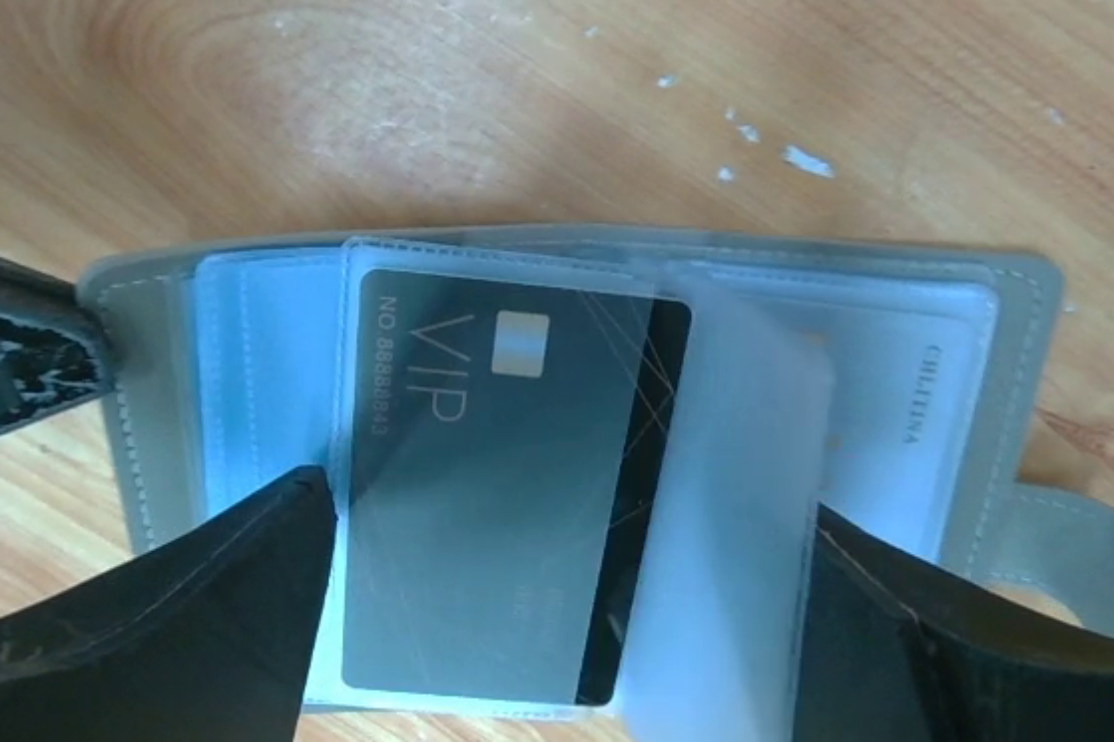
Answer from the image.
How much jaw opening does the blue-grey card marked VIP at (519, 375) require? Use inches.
Approx. 2.0 inches.
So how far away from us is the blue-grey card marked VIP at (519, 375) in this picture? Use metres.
Approx. 0.137 metres.
